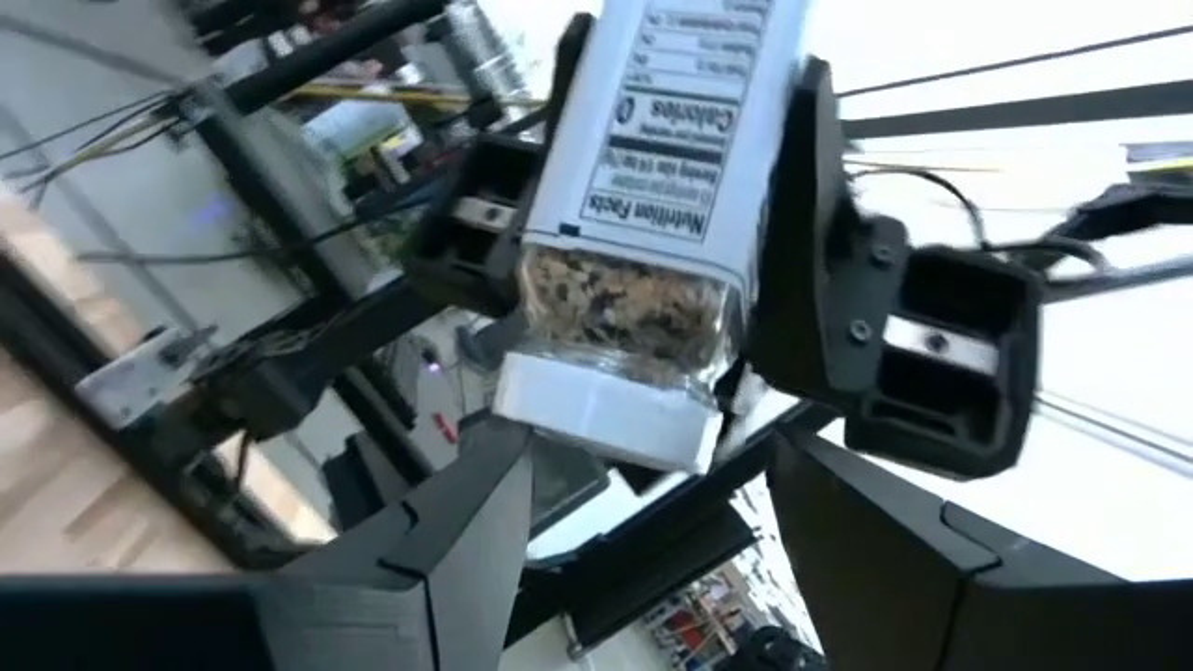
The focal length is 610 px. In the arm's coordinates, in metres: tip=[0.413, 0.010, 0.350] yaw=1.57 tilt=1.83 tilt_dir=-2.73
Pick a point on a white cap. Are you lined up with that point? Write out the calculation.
White cap: pixel (606, 414)
Going straight down, the gripper lands at: (657, 446)
Gap right in the picture ~ -0.010 m
Gap up in the picture ~ 0.000 m
Picture right, in the arm's axes = (cos(yaw), sin(yaw)) = (cos(1.57), sin(1.57)) = (0.001, 1.000)
Picture up, in the arm's axes = (-sin(yaw), cos(yaw)) = (-1.000, 0.001)
Move = gap right * picture right + gap up * picture up = -0.010 * (0.001, 1.000) + 0.000 * (-1.000, 0.001) = (0.000, -0.010) m
Goal = tip + move = (0.413, 0.010) + (0.000, -0.010) = (0.413, 0.000) m
Length of the move = sqrt(0.000**2 + (-0.010)**2) = 0.010 m
Lined up (within 0.02 m)? 0.010 < 0.02, so yes
